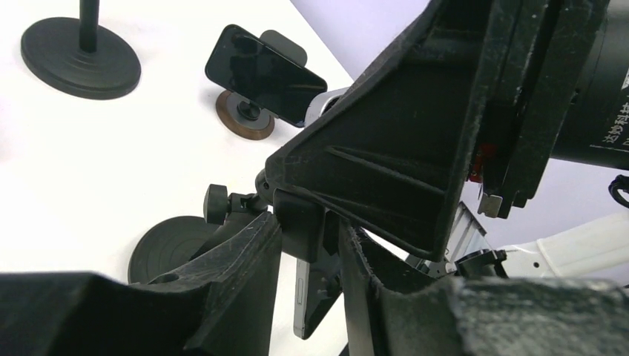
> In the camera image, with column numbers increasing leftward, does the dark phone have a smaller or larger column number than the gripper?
Larger
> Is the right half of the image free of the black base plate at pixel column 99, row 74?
Yes
